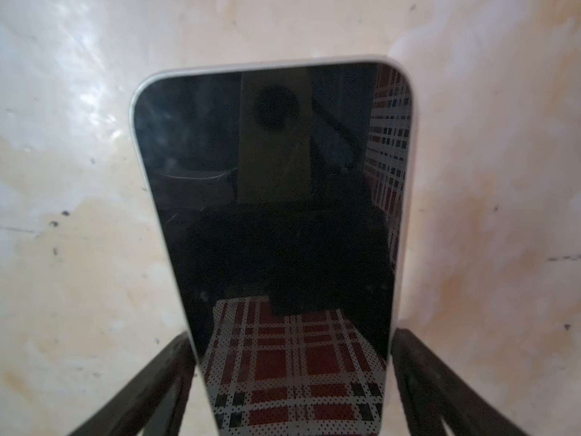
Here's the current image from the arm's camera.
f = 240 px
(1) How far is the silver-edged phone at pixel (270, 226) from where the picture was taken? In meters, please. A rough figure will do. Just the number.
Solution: 0.08
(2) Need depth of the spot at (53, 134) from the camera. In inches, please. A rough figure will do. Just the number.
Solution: 3
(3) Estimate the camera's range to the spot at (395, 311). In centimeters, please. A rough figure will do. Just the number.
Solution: 10
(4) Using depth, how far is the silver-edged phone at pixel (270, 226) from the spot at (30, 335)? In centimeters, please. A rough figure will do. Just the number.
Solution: 10
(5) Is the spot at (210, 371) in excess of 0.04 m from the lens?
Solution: yes
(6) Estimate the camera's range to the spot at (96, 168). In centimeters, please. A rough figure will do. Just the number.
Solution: 7
